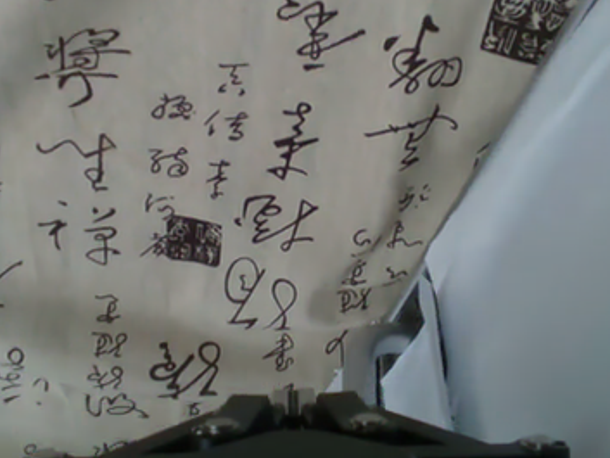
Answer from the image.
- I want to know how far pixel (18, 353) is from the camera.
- 43.2 cm
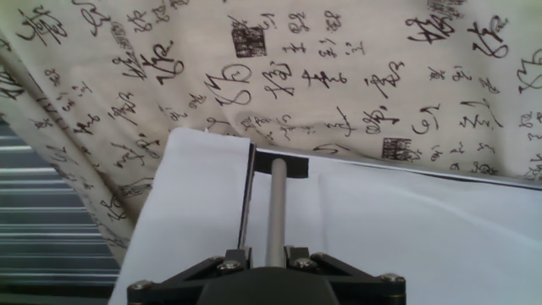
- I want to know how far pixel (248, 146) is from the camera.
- 40.3 cm
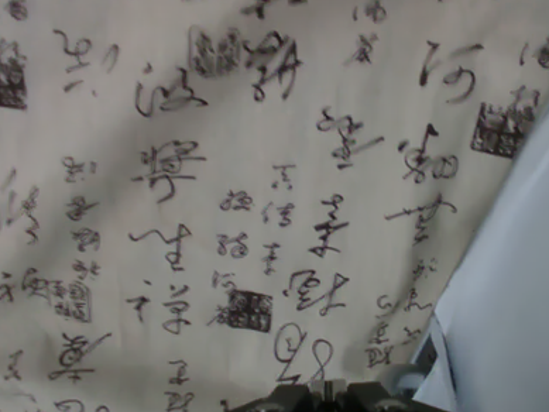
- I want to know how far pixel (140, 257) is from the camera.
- 41.7 cm
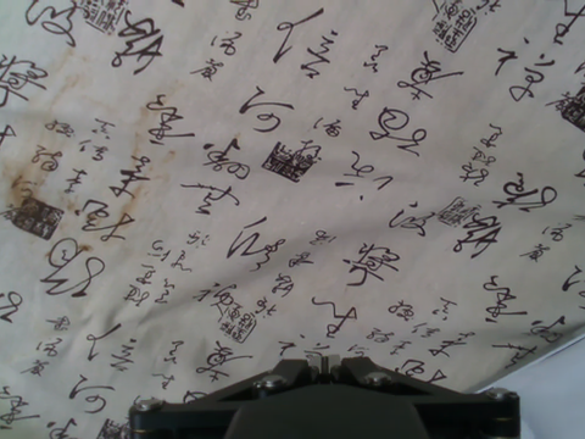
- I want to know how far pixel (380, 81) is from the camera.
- 40.6 cm
